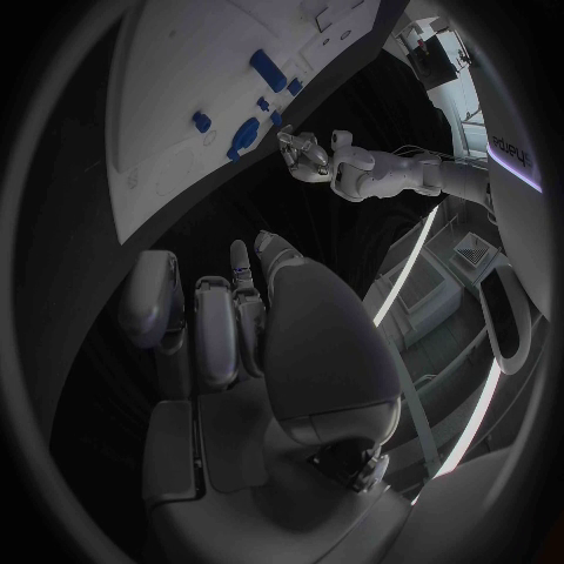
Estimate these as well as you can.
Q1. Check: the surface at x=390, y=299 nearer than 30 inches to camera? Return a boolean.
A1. false

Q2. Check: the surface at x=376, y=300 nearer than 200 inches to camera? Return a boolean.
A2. true

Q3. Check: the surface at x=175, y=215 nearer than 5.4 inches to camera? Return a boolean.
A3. false

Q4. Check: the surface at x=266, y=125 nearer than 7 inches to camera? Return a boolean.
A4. false

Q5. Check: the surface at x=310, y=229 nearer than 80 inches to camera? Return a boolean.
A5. true

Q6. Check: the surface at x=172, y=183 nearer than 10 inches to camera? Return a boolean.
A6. true

